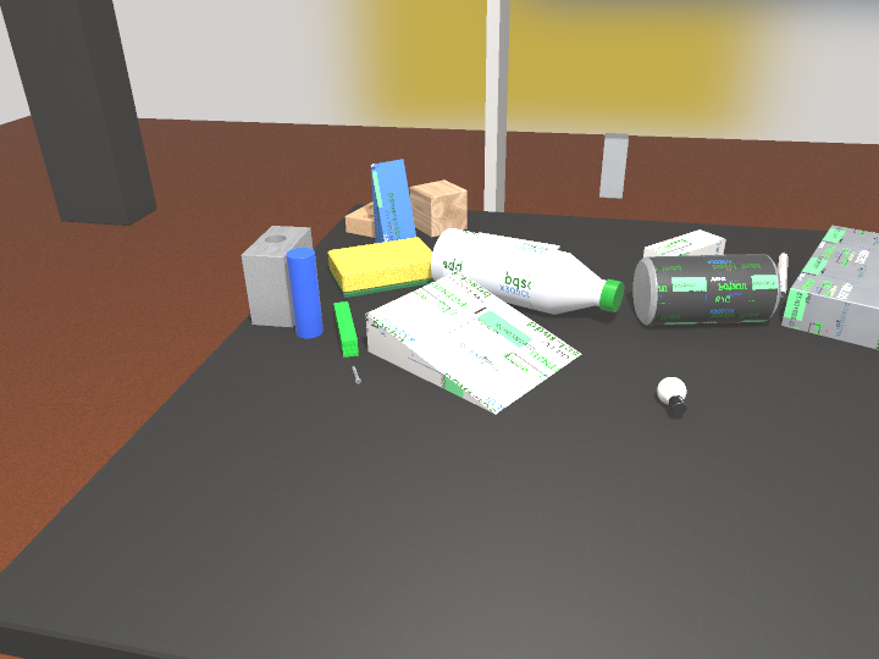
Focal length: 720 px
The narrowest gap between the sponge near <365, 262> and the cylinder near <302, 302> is 6 centimetres.
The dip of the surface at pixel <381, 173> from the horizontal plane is 74 degrees.
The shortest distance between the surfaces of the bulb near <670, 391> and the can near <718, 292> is 10 centimetres.
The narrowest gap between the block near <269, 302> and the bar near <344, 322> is 4 centimetres.
